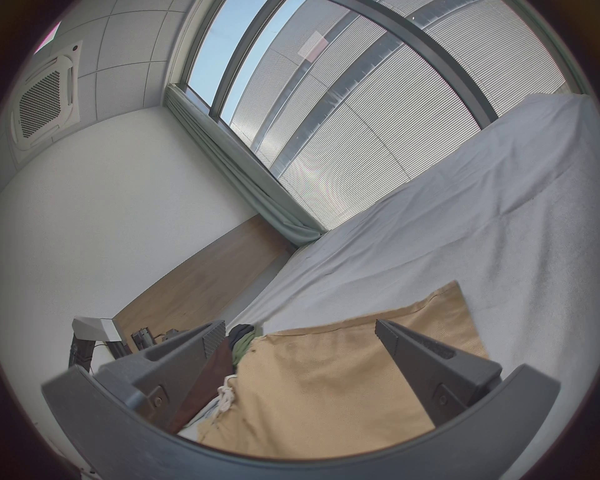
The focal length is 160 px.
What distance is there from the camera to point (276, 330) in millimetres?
441

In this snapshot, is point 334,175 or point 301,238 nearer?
point 334,175

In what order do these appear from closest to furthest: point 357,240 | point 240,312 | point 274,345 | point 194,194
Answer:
point 274,345 → point 357,240 → point 240,312 → point 194,194

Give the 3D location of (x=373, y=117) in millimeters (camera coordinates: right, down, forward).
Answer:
(438, -728, 764)

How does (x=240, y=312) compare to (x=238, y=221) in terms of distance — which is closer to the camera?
(x=240, y=312)

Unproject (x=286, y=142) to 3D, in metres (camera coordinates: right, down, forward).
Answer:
(-0.098, -0.751, 1.124)

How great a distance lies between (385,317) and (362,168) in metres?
0.965

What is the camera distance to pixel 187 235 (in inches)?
39.41

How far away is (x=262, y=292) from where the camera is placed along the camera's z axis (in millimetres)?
965

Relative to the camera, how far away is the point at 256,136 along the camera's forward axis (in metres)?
1.228

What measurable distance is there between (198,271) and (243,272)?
30.7 cm

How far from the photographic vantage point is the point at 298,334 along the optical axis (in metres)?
0.345

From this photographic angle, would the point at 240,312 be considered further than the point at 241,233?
No

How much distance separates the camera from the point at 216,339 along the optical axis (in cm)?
8.0

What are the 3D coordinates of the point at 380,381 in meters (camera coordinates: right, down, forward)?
(0.092, 0.159, 0.136)

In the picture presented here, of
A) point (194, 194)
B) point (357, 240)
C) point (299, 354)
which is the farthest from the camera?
point (194, 194)

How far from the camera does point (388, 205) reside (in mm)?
660

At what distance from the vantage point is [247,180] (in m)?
1.228

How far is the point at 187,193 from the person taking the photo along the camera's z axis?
3.643 ft

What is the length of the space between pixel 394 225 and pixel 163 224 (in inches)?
52.32

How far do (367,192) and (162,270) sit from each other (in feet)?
4.628

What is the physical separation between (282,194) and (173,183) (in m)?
0.913

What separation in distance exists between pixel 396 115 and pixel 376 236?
0.783 m
